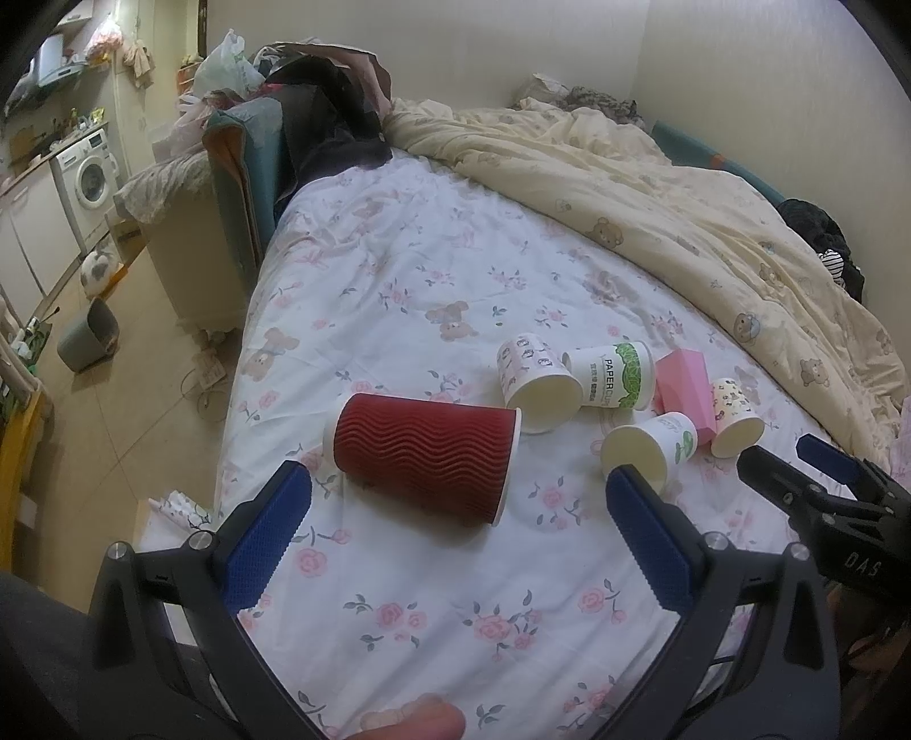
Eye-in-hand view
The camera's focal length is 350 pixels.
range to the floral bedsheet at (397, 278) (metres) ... 0.424
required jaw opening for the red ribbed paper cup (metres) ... 0.072
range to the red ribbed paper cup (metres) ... 0.211
